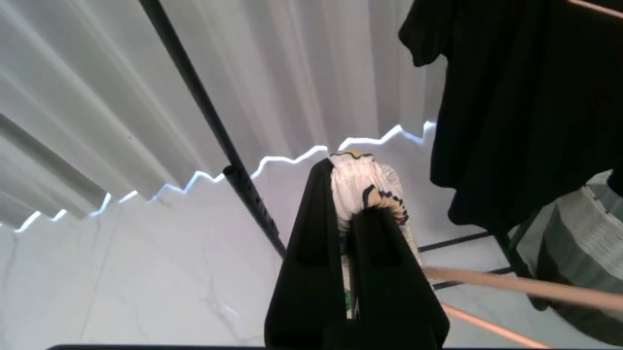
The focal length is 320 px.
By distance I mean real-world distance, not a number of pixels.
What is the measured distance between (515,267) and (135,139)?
1.487 metres

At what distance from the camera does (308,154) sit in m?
1.534

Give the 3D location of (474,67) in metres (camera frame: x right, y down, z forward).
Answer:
(0.302, -0.196, 0.583)

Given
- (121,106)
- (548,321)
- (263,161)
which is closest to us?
(548,321)

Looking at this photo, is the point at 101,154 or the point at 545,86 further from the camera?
the point at 101,154

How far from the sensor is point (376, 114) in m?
1.395

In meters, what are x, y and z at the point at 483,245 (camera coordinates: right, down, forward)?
(0.627, 0.262, 1.149)

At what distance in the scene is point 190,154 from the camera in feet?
4.742

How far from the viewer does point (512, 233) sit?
1.080 metres

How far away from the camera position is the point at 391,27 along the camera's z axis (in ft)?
3.590

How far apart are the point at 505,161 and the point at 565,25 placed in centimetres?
29.9

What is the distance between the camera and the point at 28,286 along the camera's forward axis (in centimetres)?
139.4

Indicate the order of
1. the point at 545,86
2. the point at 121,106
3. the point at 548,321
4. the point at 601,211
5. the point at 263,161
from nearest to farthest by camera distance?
the point at 545,86 → the point at 601,211 → the point at 548,321 → the point at 121,106 → the point at 263,161

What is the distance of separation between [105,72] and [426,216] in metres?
1.289

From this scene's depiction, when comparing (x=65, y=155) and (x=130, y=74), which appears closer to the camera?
(x=130, y=74)

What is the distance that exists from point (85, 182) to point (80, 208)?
0.150m

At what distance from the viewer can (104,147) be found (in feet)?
4.311

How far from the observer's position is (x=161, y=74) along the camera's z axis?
3.610 ft

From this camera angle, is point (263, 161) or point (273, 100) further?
point (263, 161)

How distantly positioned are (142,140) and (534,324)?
1.546 m

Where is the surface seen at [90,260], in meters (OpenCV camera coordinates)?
(-1.005, 0.394, 1.425)

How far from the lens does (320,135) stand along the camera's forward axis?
144.3 centimetres

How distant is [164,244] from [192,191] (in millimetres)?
278
